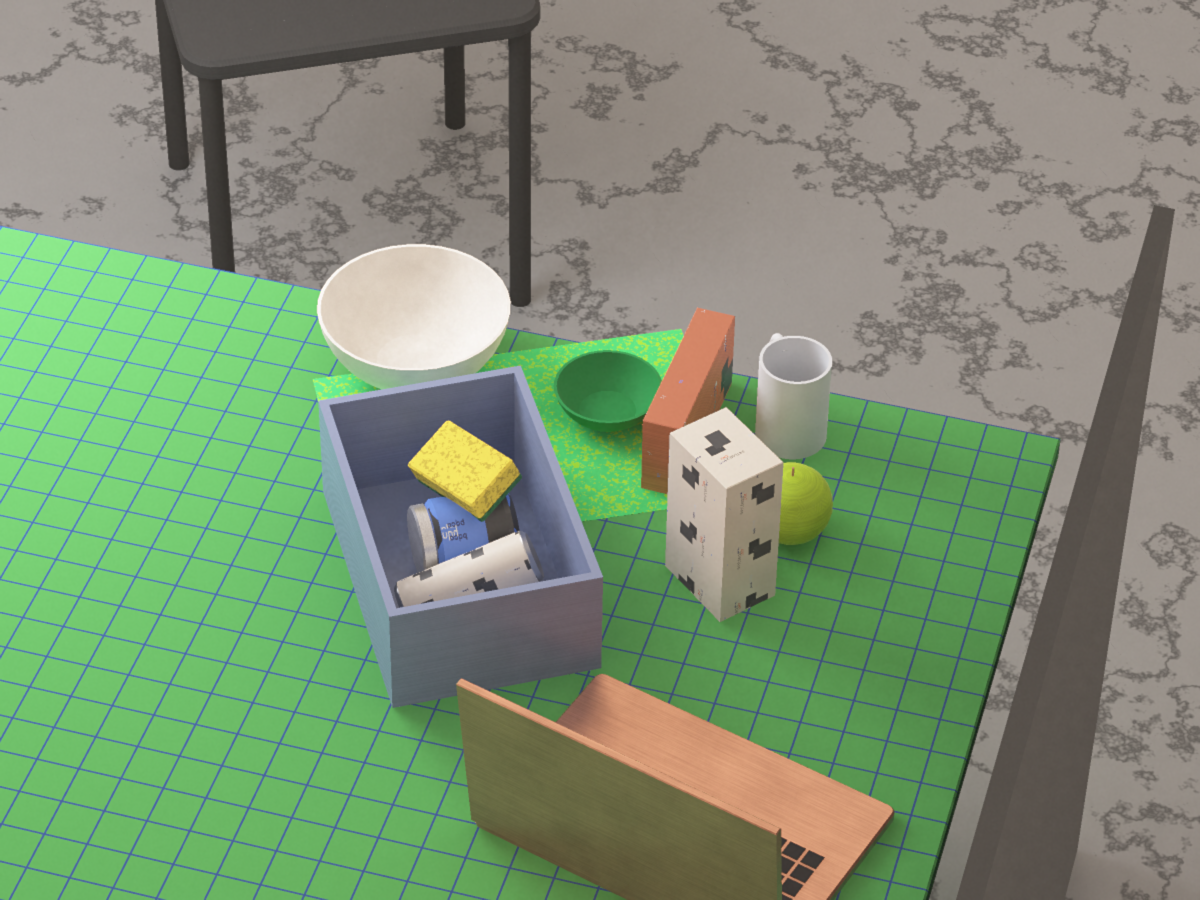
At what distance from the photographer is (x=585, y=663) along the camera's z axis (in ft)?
11.346

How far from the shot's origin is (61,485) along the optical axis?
3641 mm

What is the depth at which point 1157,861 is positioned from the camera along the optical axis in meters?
4.108

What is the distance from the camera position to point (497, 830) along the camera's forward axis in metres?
3.305

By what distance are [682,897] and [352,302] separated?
856 millimetres

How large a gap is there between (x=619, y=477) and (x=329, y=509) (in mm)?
287

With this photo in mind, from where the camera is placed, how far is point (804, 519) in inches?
139.58

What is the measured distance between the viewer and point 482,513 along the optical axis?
349.3 centimetres

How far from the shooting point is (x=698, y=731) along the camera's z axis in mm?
3396

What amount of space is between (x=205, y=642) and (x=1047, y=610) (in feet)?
2.750

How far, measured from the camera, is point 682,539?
3514 mm

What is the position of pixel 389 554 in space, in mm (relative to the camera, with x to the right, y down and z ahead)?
(-202, 100, 3571)

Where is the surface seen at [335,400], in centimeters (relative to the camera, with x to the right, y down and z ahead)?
(-25.3, -4.7, 355.8)

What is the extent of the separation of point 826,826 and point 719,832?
0.237 meters

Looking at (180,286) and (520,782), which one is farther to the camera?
(180,286)

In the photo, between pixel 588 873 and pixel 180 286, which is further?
pixel 180 286

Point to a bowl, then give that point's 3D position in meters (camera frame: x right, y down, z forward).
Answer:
[606, 389], at (0.007, -0.061, 3.747)

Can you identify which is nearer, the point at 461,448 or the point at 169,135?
the point at 461,448
